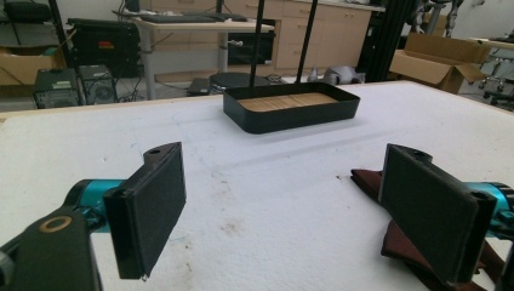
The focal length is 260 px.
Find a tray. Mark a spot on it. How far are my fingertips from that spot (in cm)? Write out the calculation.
Where the fingertips would meet: pixel (279, 162), depth ≈ 11.4 cm
Tray: pixel (283, 112), depth ≈ 33.6 cm
Ahead = object depth − fingertip depth = 33.6 − 11.4 = 22.2 cm
Right of the fingertips ≈ 2.3 cm
Down from the fingertips ≈ -5.0 cm
Straight-line distance = √(ahead² + right² + down²) = √(22.2² + 2.3² + (-5.0)²) = 22.9 cm
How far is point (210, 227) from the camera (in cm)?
19.7
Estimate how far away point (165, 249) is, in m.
0.177
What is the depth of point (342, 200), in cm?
23.8
